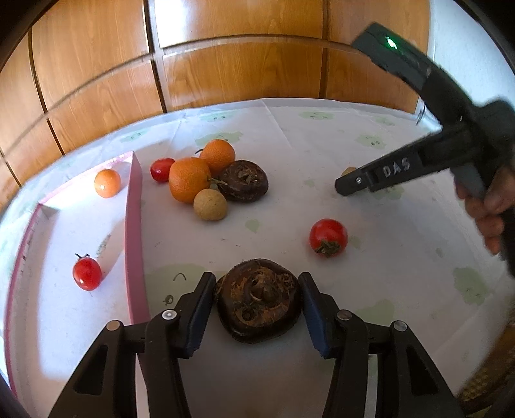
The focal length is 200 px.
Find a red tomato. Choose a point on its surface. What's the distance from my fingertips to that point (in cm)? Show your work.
Where the fingertips would meet: at (255, 275), depth ≈ 13.1 cm
Red tomato: at (328, 235), depth ≈ 12.3 cm
Forward = object depth - fingertip depth = 12.3 - 13.1 = -0.8 cm
Right of the fingertips ≈ 4.8 cm
Down from the fingertips ≈ -2.7 cm
Distance = √(forward² + right² + down²) = √((-0.8)² + 4.8² + (-2.7)²) = 5.6 cm
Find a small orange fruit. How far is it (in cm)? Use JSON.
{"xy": [190, 176], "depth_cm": 15.3}
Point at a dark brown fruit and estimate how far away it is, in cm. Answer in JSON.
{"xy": [258, 298], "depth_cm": 9.1}
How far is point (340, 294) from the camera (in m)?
0.117
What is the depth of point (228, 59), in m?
0.313
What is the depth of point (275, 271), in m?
0.100
